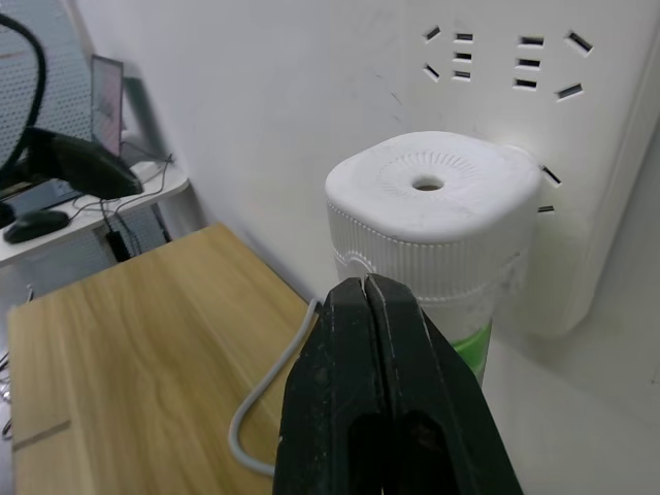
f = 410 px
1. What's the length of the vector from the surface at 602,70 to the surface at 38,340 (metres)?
0.565 m
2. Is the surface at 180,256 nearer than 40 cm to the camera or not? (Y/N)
N
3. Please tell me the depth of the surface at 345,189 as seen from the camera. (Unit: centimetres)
12.4 cm
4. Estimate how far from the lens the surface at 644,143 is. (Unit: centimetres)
11.8 cm
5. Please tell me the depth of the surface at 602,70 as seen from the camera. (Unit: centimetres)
11.1 cm
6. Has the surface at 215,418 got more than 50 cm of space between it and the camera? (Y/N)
N
